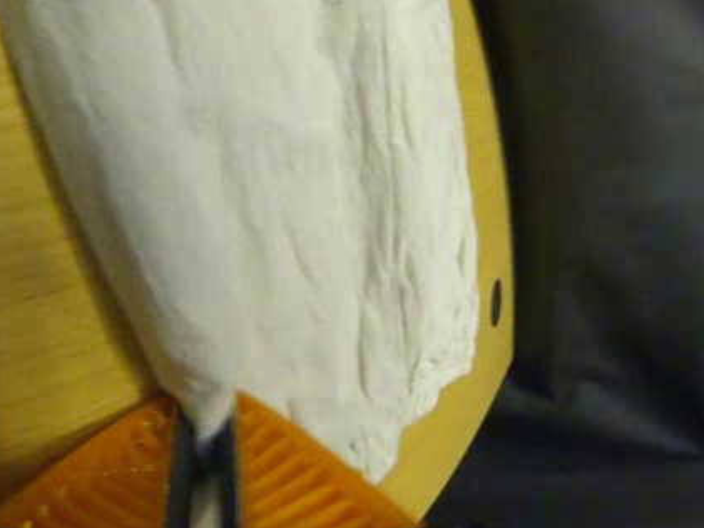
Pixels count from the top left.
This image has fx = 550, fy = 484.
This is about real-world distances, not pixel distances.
the spot at (x=512, y=166) to the spot at (x=574, y=326) straight line ... 262 mm
the spot at (x=360, y=37) vs the spot at (x=524, y=119) nearer ... The spot at (x=360, y=37)
the spot at (x=509, y=201) camera range ... 663 mm
